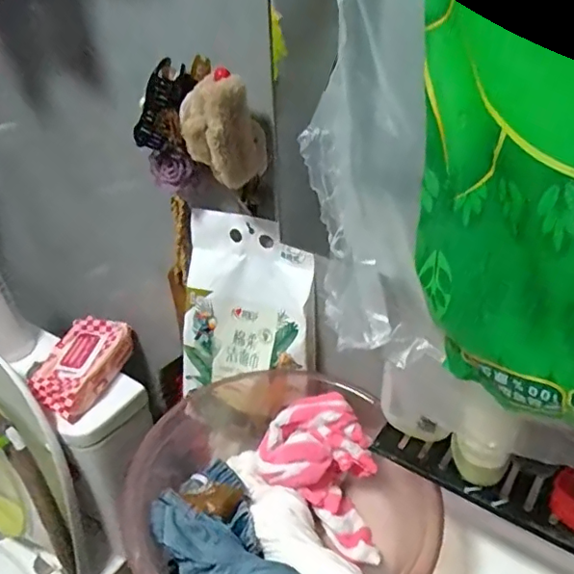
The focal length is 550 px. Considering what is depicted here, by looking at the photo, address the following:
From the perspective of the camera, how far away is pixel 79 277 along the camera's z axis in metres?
1.152

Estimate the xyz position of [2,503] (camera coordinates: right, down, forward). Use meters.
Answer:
(-0.571, 0.434, 1.100)

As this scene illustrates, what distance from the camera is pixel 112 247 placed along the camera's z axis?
118.4 cm

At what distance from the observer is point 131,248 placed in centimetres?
121.4

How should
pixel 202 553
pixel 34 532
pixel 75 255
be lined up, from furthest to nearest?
pixel 75 255
pixel 34 532
pixel 202 553

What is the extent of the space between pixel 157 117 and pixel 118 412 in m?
0.535

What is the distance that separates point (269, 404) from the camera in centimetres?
76.0

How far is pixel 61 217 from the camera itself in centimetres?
108.6

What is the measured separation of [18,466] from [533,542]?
73.8cm

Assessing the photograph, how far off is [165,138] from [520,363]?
465 millimetres

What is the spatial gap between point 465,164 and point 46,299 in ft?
3.199

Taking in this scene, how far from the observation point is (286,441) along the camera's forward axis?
0.681 m

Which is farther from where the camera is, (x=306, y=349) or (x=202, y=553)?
(x=306, y=349)

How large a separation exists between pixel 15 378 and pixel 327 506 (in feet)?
2.243

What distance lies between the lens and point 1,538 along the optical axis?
1.085 metres

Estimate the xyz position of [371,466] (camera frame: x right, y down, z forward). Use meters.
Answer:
(0.103, 0.218, 0.667)

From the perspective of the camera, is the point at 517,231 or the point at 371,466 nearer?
the point at 517,231

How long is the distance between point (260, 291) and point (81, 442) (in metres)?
0.441

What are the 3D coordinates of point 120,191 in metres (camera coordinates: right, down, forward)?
(-0.340, -0.196, 1.120)

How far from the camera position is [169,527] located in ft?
1.907

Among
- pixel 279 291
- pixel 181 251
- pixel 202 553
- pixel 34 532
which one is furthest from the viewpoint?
pixel 34 532

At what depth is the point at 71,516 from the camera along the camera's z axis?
93.5 cm
